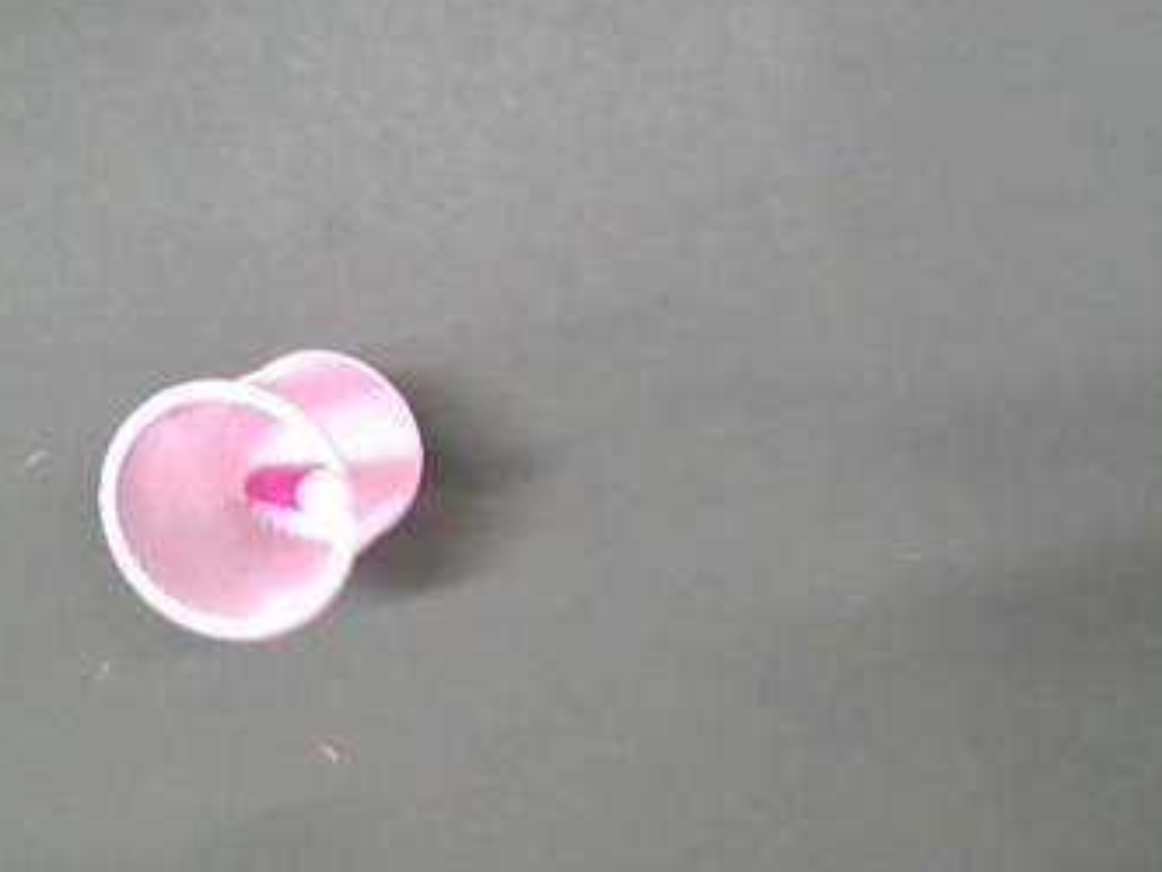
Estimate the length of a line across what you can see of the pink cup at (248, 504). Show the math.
Physical span ~ 12.1 cm
Edges: (110, 542), (421, 458)
Span in the image = sqrt((421 - 110)**2 + (542 - 458)**2) = 322 px
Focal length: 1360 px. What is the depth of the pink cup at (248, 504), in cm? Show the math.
Distance = focal length * physical span / span in the image = 1360 * 12.1 / 322 = 51.1 cm
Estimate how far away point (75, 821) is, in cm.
61.4
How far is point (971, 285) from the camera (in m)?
0.518
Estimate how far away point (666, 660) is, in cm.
56.8
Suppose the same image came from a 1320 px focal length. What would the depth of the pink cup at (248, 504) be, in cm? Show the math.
Distance = focal length * physical span / span in the image = 1320 * 12.1 / 322 = 49.6 cm
